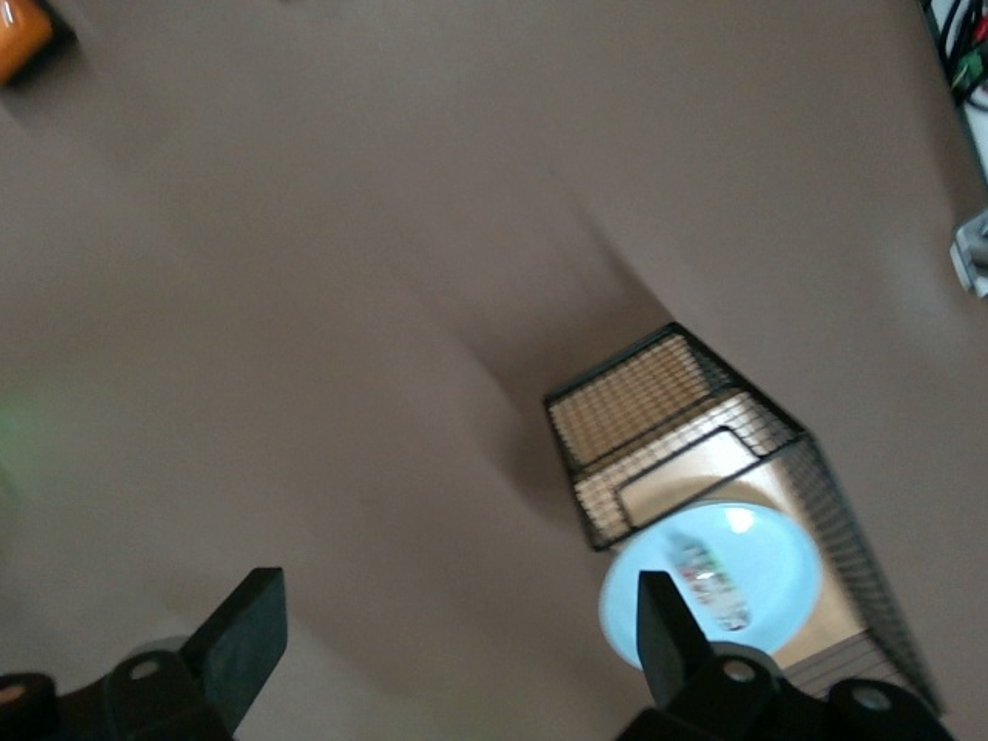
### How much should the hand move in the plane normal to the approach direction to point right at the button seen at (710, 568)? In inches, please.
Move 7.6in right and 5.3in down.

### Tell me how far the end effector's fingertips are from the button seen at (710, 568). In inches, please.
That's about 16.3in.

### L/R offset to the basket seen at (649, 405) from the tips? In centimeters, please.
13.8cm right, more or less.

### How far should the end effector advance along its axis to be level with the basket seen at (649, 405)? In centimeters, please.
Roughly 34.8cm.

